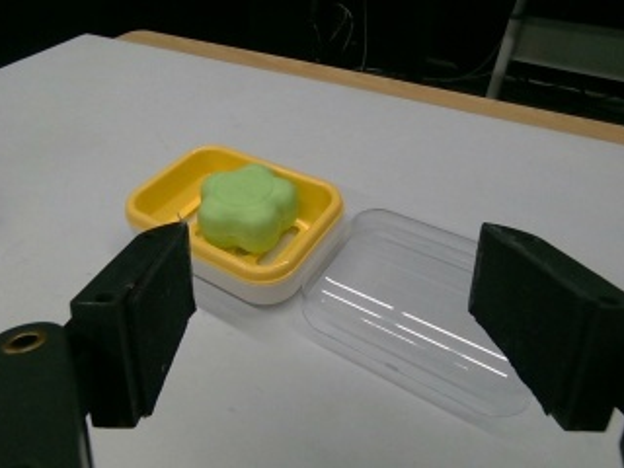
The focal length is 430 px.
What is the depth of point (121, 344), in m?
0.066
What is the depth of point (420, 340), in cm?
23.6
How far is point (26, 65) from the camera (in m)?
0.548
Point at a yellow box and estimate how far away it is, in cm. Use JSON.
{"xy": [312, 242], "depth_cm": 24.9}
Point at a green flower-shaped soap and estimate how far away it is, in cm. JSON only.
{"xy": [248, 207], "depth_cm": 25.5}
